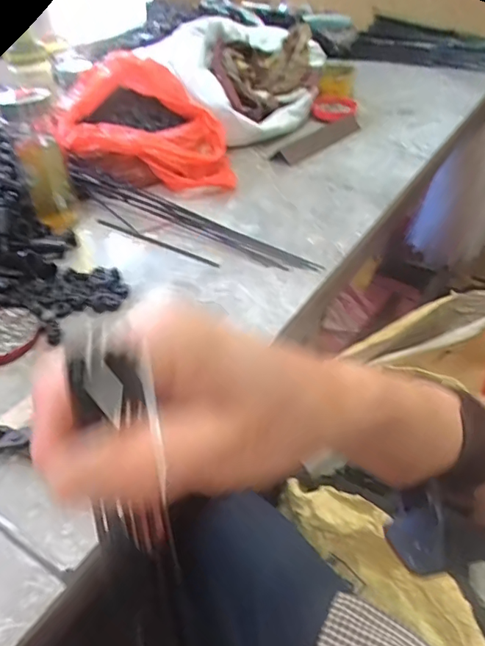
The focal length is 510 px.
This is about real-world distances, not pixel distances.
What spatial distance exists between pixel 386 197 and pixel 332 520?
0.476 meters

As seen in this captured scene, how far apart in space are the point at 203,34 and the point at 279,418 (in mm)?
905

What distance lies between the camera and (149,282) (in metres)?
0.604

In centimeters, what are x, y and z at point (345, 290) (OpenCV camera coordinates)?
(31.2, -10.0, 154.2)

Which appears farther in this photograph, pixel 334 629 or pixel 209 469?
pixel 334 629

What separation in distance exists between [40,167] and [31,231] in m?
0.084

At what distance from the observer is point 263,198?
2.453 ft

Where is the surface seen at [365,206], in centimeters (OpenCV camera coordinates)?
(17.8, -16.9, 73.3)

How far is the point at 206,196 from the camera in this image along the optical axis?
761 mm

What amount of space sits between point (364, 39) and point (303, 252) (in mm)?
1042

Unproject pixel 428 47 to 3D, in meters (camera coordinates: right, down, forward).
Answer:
(0.448, -0.666, 1.222)

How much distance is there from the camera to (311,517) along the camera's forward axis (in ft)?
1.839

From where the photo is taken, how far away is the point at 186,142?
77.5 cm

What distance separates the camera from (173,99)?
2.817ft

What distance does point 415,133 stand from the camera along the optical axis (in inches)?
35.25

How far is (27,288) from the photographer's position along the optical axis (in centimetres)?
59.0

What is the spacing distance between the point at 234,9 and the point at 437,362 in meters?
1.052

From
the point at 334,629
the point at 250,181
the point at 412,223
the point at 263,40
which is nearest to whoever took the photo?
the point at 334,629

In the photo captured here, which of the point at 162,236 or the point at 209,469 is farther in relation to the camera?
the point at 162,236

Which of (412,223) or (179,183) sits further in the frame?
(412,223)

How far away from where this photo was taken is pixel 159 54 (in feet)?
3.260

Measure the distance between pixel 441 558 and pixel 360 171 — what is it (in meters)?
0.714

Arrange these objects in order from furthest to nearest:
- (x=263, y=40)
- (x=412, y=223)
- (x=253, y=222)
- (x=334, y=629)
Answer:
(x=412, y=223) → (x=263, y=40) → (x=253, y=222) → (x=334, y=629)
